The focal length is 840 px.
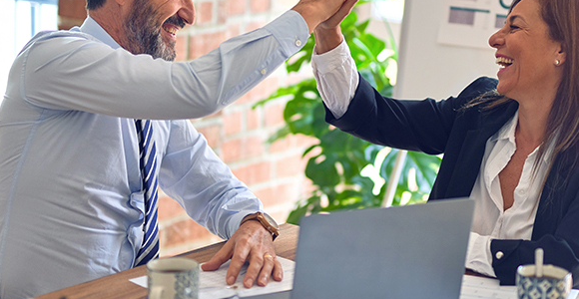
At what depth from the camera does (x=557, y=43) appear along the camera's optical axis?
1754 millimetres

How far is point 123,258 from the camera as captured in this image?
174cm

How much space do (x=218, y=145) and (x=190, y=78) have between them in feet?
4.45

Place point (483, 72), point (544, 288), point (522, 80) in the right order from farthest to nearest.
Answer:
1. point (483, 72)
2. point (522, 80)
3. point (544, 288)

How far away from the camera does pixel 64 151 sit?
1614mm

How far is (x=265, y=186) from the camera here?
3.14 metres

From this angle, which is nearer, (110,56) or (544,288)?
(544,288)

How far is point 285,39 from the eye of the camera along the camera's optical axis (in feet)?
5.05

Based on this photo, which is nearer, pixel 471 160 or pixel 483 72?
pixel 471 160

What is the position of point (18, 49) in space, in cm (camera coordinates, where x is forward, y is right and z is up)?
(318, -101, 38)

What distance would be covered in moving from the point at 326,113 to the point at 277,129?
1216mm

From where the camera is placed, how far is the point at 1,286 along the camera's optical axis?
1.60 m

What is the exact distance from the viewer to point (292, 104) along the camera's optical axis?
287cm

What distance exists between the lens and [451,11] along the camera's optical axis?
2.50 meters

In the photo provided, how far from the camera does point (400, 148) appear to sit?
2.03 meters

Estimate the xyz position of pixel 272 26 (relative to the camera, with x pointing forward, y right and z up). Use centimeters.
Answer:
(154, -3, 23)

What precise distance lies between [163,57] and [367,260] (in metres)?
0.84

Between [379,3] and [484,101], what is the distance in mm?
1462

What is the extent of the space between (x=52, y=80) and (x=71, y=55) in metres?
0.06

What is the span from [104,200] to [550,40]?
979 millimetres

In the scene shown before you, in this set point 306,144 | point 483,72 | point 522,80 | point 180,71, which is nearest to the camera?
point 180,71

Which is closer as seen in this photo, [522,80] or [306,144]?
[522,80]

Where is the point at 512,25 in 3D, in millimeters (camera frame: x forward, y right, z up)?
(1811, 489, 272)
